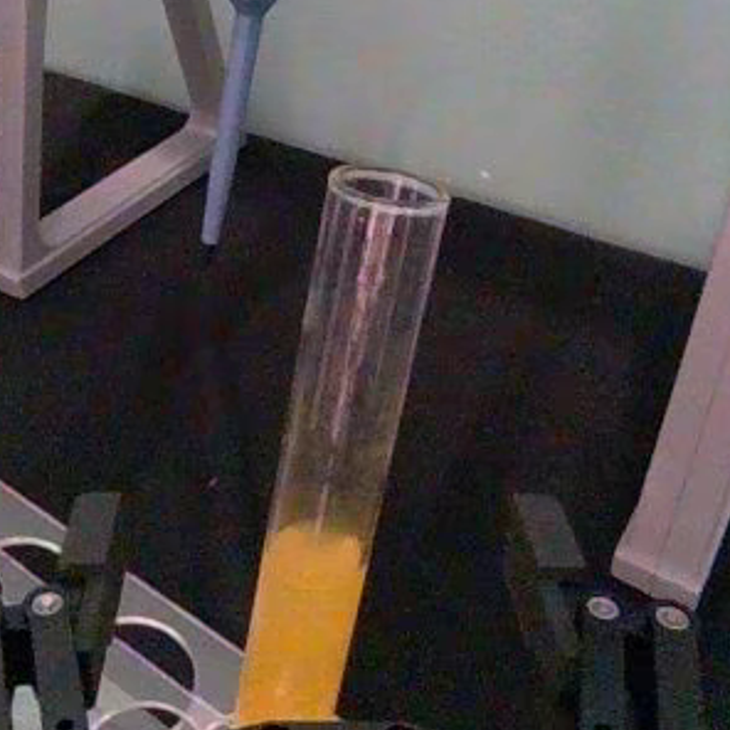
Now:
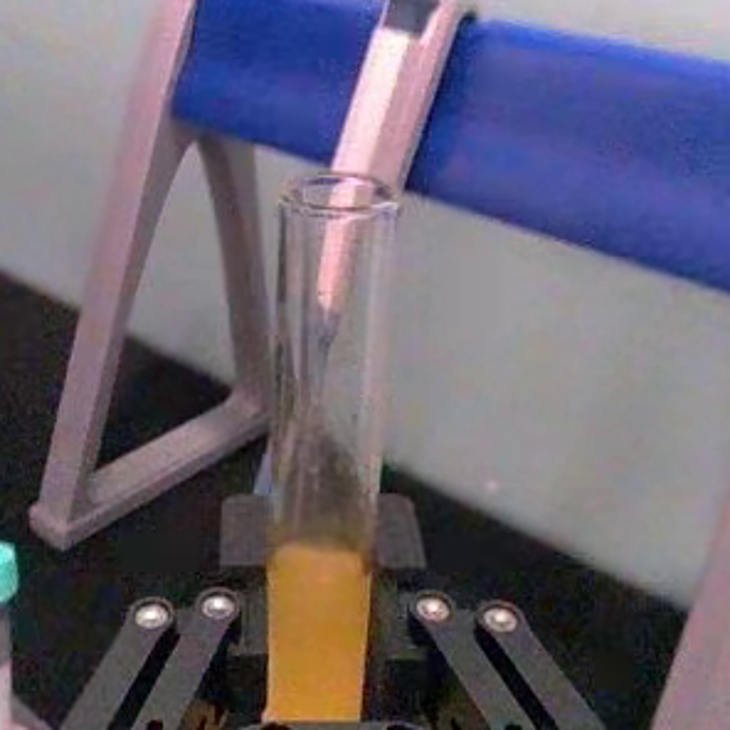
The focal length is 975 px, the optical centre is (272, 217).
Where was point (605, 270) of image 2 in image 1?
out of view
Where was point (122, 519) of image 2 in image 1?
[82, 260]
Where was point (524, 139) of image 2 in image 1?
out of view
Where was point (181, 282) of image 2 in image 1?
[118, 7]
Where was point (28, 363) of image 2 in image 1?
out of view
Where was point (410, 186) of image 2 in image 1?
out of view
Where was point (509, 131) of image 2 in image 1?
out of view
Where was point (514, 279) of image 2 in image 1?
out of view
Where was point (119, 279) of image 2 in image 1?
out of view
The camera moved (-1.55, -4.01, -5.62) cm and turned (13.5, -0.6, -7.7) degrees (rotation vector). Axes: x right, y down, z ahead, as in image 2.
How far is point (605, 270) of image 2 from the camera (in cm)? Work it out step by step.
Same point in image 1: out of view, so can't triangulate
Estimated depth ≈ 45.4 cm
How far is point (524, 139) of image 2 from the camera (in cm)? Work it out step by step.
Same point in image 1: out of view, so can't triangulate
Estimated depth ≈ 33.4 cm
